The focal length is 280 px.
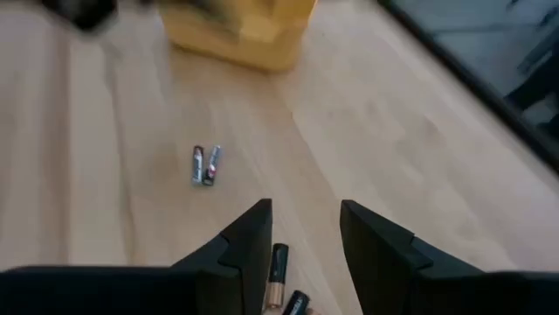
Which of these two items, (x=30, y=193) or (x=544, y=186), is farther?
(x=544, y=186)

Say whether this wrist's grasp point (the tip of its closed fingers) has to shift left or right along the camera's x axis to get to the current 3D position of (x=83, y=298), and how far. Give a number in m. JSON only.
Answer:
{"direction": "left", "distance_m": 0.036}

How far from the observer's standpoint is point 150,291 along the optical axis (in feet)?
0.118

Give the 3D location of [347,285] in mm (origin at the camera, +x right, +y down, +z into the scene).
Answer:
(55, 105, 237)

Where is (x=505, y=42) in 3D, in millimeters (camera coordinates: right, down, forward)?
(1929, -1016, 2427)

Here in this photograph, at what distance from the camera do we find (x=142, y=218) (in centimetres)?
24.3

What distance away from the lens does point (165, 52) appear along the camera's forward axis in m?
0.375

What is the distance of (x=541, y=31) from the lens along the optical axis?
2.618 m

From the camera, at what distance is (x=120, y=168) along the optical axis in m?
0.267

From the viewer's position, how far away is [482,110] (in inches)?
16.25

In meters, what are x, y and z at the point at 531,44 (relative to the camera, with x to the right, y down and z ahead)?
(2.193, -1.019, 2.473)

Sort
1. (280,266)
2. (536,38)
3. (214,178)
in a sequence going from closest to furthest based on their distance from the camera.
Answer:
(280,266)
(214,178)
(536,38)

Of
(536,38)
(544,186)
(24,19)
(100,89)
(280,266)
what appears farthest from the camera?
(536,38)

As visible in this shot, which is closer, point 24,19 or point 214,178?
point 214,178

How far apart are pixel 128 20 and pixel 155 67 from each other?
11.6 centimetres

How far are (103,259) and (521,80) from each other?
9.146 ft

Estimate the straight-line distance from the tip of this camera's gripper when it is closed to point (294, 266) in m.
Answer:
0.149

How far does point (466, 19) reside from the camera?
258.6cm

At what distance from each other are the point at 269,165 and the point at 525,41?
10.709 ft

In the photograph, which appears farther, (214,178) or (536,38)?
(536,38)

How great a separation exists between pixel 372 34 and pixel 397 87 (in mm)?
139

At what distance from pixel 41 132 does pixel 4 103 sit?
5.9cm

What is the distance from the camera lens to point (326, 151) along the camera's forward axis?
31.9 cm

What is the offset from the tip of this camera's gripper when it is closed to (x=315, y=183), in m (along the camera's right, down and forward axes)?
(0.025, 0.005, 0.183)

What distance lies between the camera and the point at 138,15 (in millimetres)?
415

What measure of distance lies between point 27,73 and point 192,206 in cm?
25.7

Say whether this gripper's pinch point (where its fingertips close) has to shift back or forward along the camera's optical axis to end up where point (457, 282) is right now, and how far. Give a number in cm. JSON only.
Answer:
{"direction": "back", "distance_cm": 6.3}
